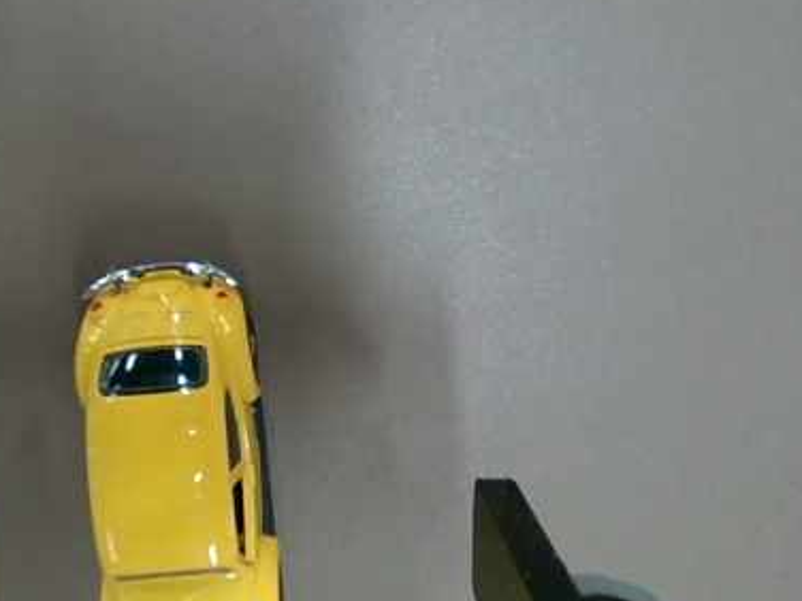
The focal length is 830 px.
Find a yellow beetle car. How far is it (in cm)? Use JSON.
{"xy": [165, 371], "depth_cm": 17.1}
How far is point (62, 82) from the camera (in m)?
0.212
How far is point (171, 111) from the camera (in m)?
0.211
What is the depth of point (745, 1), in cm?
20.2
